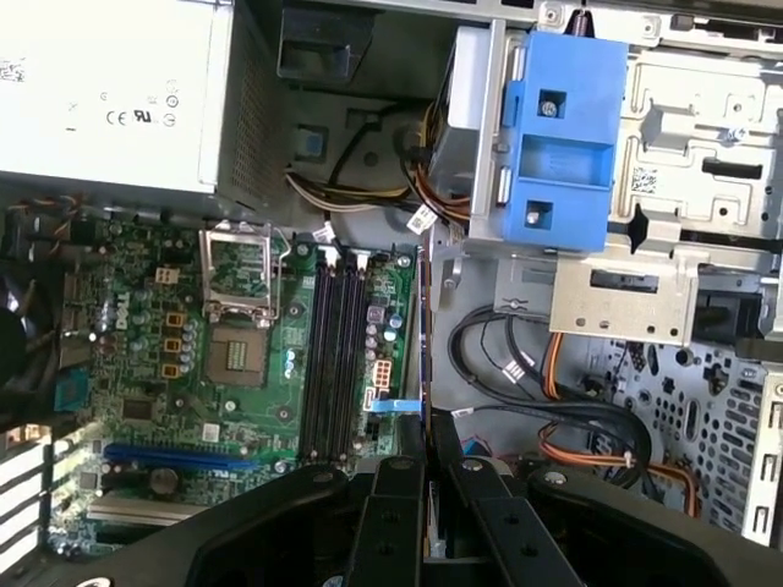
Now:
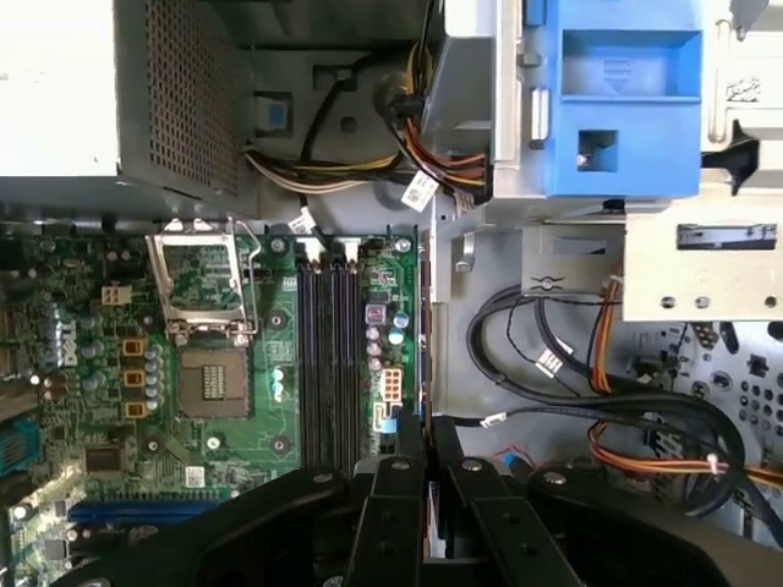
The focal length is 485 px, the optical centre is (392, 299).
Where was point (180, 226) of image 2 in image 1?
[228, 226]
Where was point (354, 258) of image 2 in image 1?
[363, 267]
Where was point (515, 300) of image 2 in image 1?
[489, 315]
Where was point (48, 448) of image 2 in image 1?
[93, 395]
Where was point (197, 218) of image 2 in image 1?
[243, 221]
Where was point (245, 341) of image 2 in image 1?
[266, 325]
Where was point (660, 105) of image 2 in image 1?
[583, 190]
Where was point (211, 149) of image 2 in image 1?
[265, 172]
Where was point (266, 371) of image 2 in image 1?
[280, 351]
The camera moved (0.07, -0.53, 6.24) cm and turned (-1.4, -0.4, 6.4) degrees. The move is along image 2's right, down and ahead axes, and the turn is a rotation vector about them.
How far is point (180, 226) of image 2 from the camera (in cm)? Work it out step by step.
Match in image 1: (228, 226)
Lens distortion: small
Corrected for the turn = (228, 226) rotated by (1.4, 0.4, -6.4) degrees = (223, 233)
Parallax in x = 223 - 180 = 43 px
Pixels from centre = 223 - 392 = -169 px
Depth = (focal length * move right - pixels from centre * move ahead) / parallax = (485 * 0.07 - (-169) * 6.24) / 43 = (33.95 - (-1054.56)) / 43 = 1088.51 / 43 = 25.3 cm
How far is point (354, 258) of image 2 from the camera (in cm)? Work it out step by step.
Match in image 1: (363, 267)
Lens distortion: small
Corrected for the turn = (363, 267) rotated by (1.4, 0.4, -6.4) degrees = (362, 258)
Parallax in x = 362 - 354 = 8 px, too small to triangulate
Depth ≈ 26.5 cm
